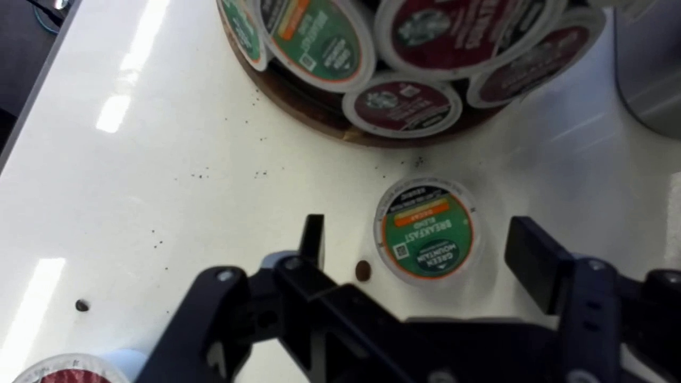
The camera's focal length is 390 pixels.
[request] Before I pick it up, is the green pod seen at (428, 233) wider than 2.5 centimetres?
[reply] Yes.
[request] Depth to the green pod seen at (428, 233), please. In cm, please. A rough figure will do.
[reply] 17 centimetres.
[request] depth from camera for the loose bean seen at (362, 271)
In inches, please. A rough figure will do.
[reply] 8 inches.
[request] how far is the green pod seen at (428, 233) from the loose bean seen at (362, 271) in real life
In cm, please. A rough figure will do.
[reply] 5 centimetres.
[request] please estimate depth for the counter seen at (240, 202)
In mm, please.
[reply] 204 millimetres.
